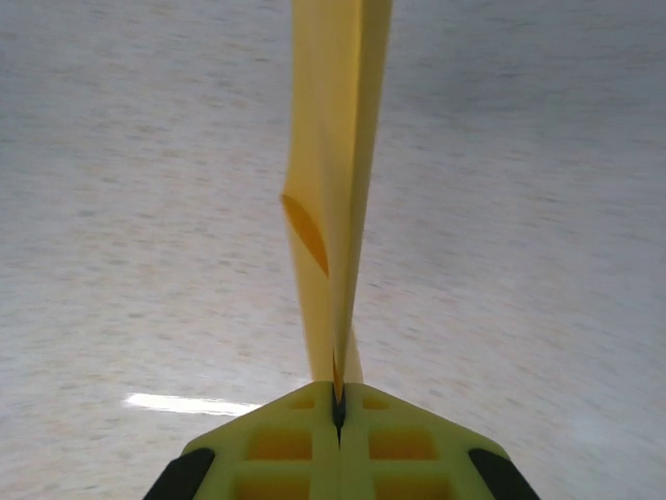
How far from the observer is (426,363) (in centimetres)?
26.2

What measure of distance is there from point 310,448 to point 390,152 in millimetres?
216

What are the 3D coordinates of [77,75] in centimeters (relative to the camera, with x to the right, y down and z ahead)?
(-16.6, -11.6, 26.1)

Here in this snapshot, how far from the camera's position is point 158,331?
26.9cm

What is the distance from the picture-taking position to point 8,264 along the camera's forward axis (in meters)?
0.27

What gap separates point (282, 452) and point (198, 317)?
0.700 ft

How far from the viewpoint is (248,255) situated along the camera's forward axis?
0.864 ft

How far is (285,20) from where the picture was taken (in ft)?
0.83

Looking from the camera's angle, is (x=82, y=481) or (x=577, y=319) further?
(x=82, y=481)

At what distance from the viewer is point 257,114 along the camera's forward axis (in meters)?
0.26

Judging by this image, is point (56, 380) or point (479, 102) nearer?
point (479, 102)

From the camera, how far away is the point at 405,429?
6.8cm

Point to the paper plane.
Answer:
(331, 156)

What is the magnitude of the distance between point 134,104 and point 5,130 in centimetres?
8.9

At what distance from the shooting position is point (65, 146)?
26.4cm

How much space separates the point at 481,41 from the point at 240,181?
172mm

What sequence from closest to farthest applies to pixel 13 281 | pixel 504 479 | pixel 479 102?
pixel 504 479 → pixel 479 102 → pixel 13 281

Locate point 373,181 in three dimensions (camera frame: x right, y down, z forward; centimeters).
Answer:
(2.4, -4.6, 25.6)
